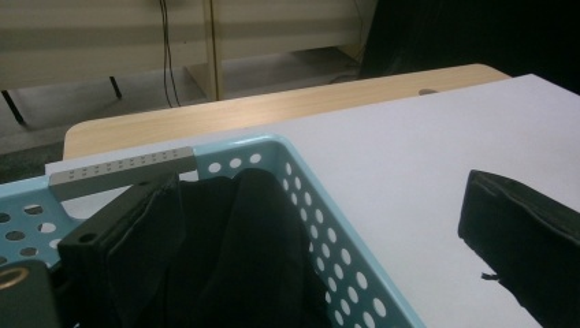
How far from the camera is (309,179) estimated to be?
0.186 metres

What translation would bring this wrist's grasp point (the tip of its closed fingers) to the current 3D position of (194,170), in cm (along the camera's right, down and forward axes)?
(-7.3, -0.3, 8.4)

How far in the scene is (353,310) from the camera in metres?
0.164

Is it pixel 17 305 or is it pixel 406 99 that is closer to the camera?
pixel 17 305

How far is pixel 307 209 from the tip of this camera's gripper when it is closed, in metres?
0.083

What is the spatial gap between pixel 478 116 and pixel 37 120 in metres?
1.687

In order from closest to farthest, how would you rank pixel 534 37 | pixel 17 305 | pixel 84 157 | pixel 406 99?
pixel 17 305, pixel 84 157, pixel 406 99, pixel 534 37

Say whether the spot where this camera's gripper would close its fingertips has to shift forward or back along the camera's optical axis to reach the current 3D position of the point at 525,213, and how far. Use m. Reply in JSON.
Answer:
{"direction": "back", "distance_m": 0.046}

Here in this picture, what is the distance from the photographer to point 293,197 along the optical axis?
0.208 metres

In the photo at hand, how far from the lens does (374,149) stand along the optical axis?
0.352 metres

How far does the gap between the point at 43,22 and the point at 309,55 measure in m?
1.442

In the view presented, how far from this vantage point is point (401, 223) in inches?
10.84

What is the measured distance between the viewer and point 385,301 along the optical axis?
0.457 feet

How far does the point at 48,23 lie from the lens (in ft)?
3.311

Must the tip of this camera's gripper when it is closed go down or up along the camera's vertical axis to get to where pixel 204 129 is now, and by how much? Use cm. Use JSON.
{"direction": "up", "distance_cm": 5.2}

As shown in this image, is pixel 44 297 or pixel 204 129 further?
pixel 204 129

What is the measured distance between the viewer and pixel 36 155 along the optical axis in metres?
1.186

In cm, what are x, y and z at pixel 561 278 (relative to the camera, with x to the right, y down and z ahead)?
(5.6, 2.4, 6.1)

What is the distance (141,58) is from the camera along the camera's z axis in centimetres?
122.0

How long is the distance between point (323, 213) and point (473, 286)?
0.157 m

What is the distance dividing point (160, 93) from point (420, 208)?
159.3 cm

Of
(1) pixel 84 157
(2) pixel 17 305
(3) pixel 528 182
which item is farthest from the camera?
(3) pixel 528 182

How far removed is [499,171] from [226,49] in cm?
130.4

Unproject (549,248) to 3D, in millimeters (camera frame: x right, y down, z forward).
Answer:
(56, 18, 63)

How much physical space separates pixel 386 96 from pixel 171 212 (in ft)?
1.546

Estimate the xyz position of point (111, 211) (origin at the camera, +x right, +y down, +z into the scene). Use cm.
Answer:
(-4.2, 1.1, 7.0)

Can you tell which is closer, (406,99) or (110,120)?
(110,120)
